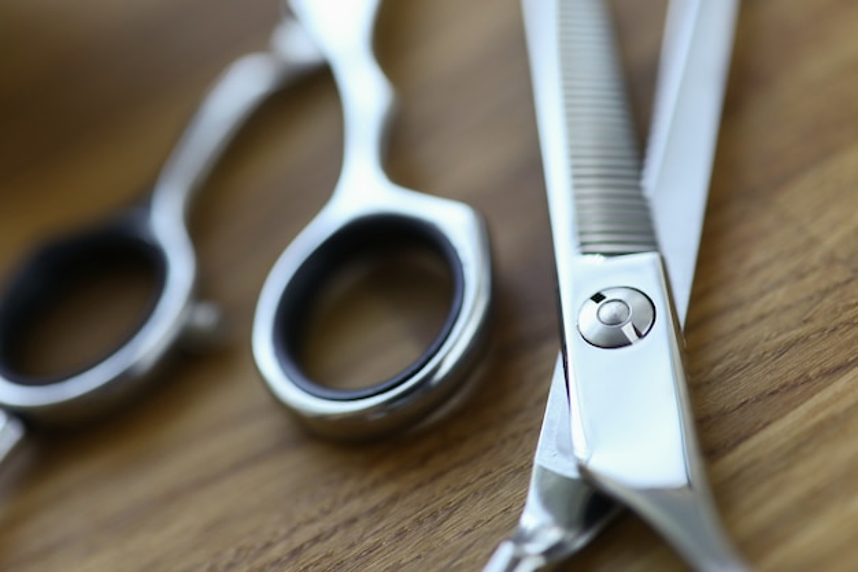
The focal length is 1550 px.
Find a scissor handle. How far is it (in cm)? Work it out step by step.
Position in the image: (331, 257)
Edge pixels: (298, 413), (457, 202)
Span in the image = sqrt((457 - 298)^2 + (413 - 202)^2) = 264 px
Actual span: about 3.1 cm
Depth = focal length * actual span / span in the image = 1550 * 3.1 / 264 = 18.2 cm
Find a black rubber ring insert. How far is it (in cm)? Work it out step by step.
Position in the image: (336, 261)
Edge pixels: (280, 365), (431, 225)
Span in the image = sqrt((431 - 280)^2 + (365 - 225)^2) = 206 px
Actual span: about 2.6 cm
Depth = focal length * actual span / span in the image = 1550 * 2.6 / 206 = 19.6 cm
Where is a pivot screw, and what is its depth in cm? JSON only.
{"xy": [616, 317], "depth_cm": 17.2}
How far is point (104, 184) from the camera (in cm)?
23.1
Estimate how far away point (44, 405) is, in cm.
19.1
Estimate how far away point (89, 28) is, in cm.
24.9
